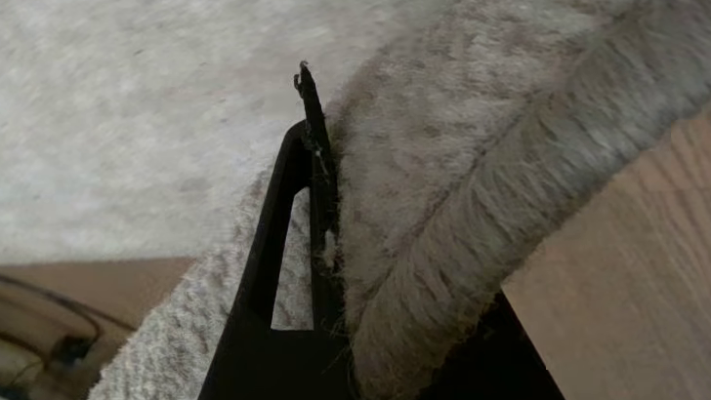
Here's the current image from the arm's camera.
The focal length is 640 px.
closer to camera: the point at column 163, row 218 or the point at column 196, row 41? point at column 196, row 41
For my depth test, please say which of the point at column 692, row 397 and the point at column 231, row 69 is the farther object. point at column 692, row 397
Which is the more faraway one, the point at column 58, row 34 or the point at column 204, row 166? point at column 204, row 166
What depth would a depth sensor at the camera report for the point at column 267, row 145? (in cm) Digits only. 44.4
How long would a straight line from the point at column 692, row 397 to the point at column 163, row 218 be? (in cm) Digits only. 53.3
